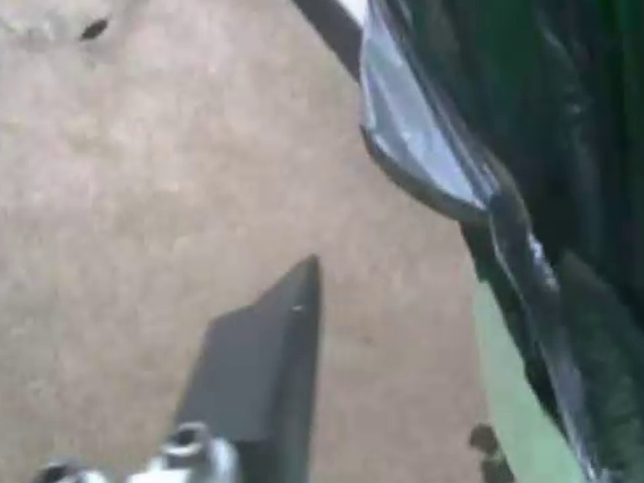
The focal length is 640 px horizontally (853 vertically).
<question>Please estimate how far the spot at [302, 188] lies from the spot at [236, 119].
[A] 53 millimeters
[B] 12 millimeters
[C] 112 millimeters
[D] 25 millimeters</question>
<answer>[C]</answer>
<question>I'd like the distance from the camera to the spot at [38, 251].
[A] 581 millimeters
[B] 226 millimeters
[C] 362 millimeters</question>
<answer>[A]</answer>
<question>Along the viewing direction, how far away is the spot at [334, 371]?
[A] 569 millimeters
[B] 1141 millimeters</question>
<answer>[A]</answer>
<question>Of the spot at [106, 148] and the spot at [157, 306], which sits deeper in the scene?
[A] the spot at [106, 148]
[B] the spot at [157, 306]</question>
<answer>[A]</answer>
<question>Could you estimate how far the spot at [236, 119] is from the camera?
[A] 780 millimeters
[B] 1254 millimeters
[C] 2016 millimeters</question>
<answer>[A]</answer>
<question>Distance of the spot at [335, 148] from camera < 1000 millimeters?
[A] Yes
[B] No</question>
<answer>[A]</answer>
